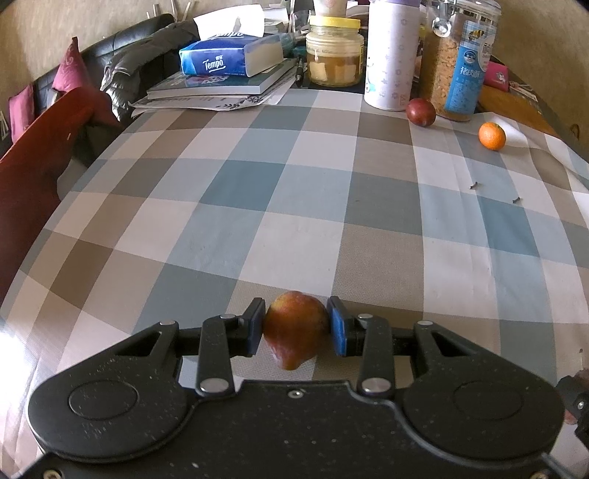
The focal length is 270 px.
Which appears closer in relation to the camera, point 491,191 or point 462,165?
point 491,191

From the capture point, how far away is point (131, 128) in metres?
0.35

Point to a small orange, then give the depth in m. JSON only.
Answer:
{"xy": [491, 135], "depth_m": 0.257}

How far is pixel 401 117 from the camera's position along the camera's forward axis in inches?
12.28

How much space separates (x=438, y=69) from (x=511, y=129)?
141 mm

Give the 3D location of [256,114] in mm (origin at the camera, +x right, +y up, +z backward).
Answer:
(-52, 163, -328)

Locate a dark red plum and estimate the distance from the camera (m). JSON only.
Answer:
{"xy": [420, 112], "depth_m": 0.279}

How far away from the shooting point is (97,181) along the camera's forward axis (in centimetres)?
27.6

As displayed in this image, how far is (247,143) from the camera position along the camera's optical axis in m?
0.29

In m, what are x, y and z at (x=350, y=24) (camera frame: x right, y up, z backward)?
(0.075, 0.303, -0.292)

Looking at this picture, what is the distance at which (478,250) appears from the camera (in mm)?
188

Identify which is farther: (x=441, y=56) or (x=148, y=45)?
(x=148, y=45)

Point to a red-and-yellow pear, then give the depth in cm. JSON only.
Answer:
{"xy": [295, 329], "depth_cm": 12.8}

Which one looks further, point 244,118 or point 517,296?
point 244,118

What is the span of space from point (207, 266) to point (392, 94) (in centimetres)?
30.1

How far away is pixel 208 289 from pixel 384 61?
1.043 feet

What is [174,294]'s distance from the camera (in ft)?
0.59

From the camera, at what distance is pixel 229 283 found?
185 mm

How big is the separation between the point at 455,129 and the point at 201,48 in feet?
1.36

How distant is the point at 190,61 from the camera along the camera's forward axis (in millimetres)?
387
